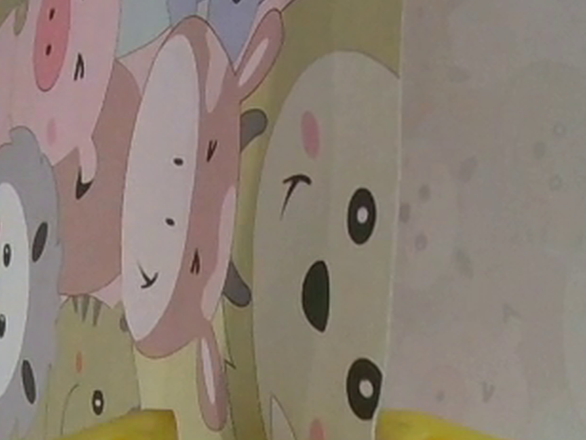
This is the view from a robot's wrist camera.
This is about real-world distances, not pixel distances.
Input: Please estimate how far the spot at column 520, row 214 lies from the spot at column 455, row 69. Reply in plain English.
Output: The straight-line distance between the spot at column 520, row 214 and the spot at column 455, row 69 is 4.9 centimetres.
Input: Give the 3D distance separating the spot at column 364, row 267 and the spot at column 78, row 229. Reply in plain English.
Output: A string stretched from the spot at column 364, row 267 to the spot at column 78, row 229 would measure 8.5 centimetres.
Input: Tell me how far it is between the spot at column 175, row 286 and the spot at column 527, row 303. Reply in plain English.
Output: The spot at column 175, row 286 and the spot at column 527, row 303 sit about 13.6 centimetres from each other.
